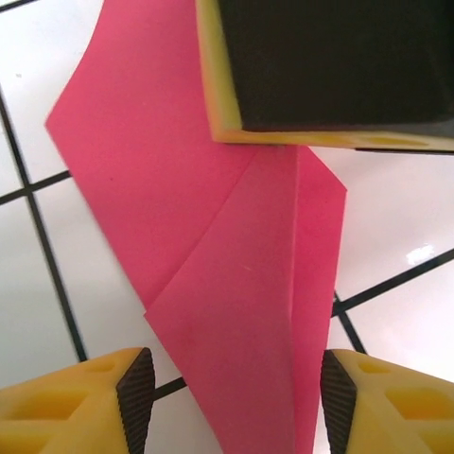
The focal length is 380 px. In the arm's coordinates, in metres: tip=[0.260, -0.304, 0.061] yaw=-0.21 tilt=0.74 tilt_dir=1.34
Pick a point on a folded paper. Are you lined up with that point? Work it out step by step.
Folded paper: at (216, 284)
Spot straight below the gripper: (234, 356)
Gap right in the image ~ -0.008 m
Gap up in the image ~ 0.027 m
Image right, in the arm's axes = (cos(yaw), sin(yaw)) = (cos(-0.21), sin(-0.21)) = (0.978, -0.208)
Image up, in the arm's axes = (-sin(yaw), cos(yaw)) = (0.208, 0.978)
Move = gap right * image right + gap up * image up = -0.008 * (0.978, -0.208) + 0.027 * (0.208, 0.978) = (-0.002, 0.028) m
Target = tip + move = (0.260, -0.304) + (-0.002, 0.028) = (0.258, -0.276) m
Length of the move = sqrt((-0.002)**2 + 0.028**2) = 0.028 m
Lined up (within 0.02 m)? 0.028 >= 0.02, so no
